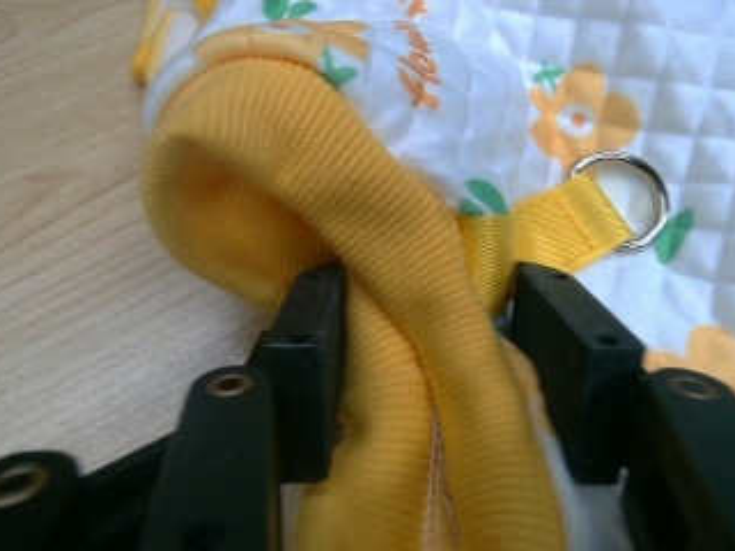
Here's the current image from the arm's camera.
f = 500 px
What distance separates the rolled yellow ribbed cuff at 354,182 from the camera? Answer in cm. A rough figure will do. Approximately 7 centimetres.
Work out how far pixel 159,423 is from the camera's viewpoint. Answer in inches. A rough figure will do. Approximately 4 inches.
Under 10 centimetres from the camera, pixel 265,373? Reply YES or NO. YES.
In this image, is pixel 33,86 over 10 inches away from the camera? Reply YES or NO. NO.
